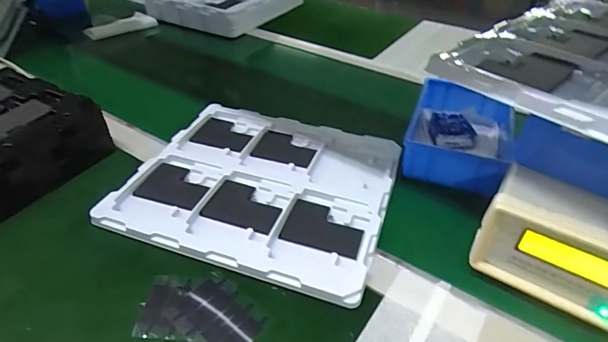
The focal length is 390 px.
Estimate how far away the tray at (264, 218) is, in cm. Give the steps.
Edges: (90, 210), (364, 288)
Real span ~ 37.7 cm
Apparent span = sqrt((364 - 90)**2 + (288 - 210)**2) = 285 px
Depth = focal length * real span / apparent span = 390 * 37.7 / 285 = 51.6 cm
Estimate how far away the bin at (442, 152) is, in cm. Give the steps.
Edges: (409, 123), (512, 158)
Real span ~ 15.7 cm
Apparent span = sqrt((512 - 409)**2 + (158 - 123)**2) = 109 px
Depth = focal length * real span / apparent span = 390 * 15.7 / 109 = 56.2 cm
